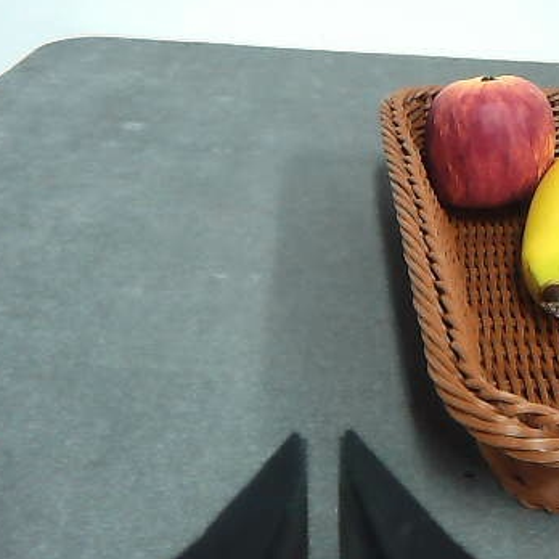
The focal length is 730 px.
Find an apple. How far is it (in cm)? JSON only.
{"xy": [489, 124], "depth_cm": 37.1}
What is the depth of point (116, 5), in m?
0.685
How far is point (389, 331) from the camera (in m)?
0.336
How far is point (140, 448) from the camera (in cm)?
27.0
